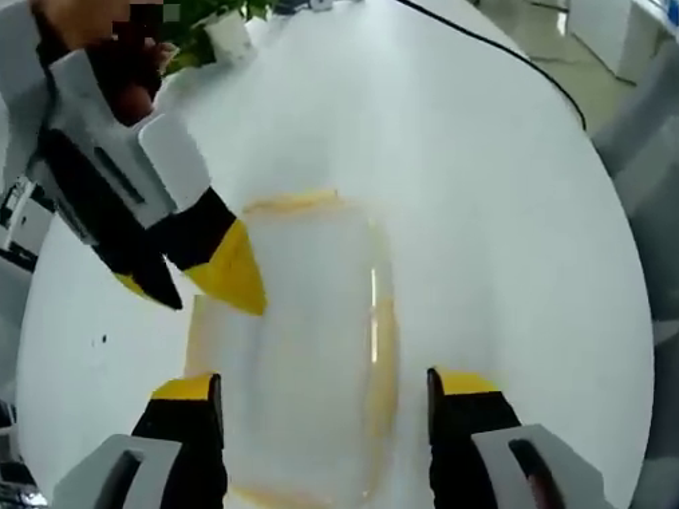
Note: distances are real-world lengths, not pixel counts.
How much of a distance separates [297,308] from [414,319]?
8.8 centimetres

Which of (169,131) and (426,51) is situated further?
(426,51)

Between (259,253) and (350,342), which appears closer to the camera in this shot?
(350,342)

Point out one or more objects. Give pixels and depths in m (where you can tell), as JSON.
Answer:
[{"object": "white table", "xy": [477, 174], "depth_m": 0.222}, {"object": "clear plastic container", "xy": [291, 362]}, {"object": "grey chair", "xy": [678, 188]}, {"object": "potted plant", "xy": [222, 20], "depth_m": 0.354}, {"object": "black cable", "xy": [450, 20]}]

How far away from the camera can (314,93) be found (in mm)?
331

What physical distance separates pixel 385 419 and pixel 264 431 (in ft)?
0.298

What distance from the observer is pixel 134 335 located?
250mm

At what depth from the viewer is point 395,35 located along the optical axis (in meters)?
0.357

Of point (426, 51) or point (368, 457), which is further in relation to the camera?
point (426, 51)

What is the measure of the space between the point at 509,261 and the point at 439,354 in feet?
0.281

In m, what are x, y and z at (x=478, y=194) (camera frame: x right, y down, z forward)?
(0.117, -0.048, 0.214)

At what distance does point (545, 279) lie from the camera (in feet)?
0.565

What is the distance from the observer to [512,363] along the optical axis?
15.8cm

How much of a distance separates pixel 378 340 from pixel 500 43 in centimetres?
45.5

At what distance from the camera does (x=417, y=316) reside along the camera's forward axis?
0.627 feet

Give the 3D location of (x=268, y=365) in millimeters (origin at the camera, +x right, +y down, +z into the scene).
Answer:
(-54, 86, 203)

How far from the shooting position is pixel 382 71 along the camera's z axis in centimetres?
31.6

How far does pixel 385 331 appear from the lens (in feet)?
0.633
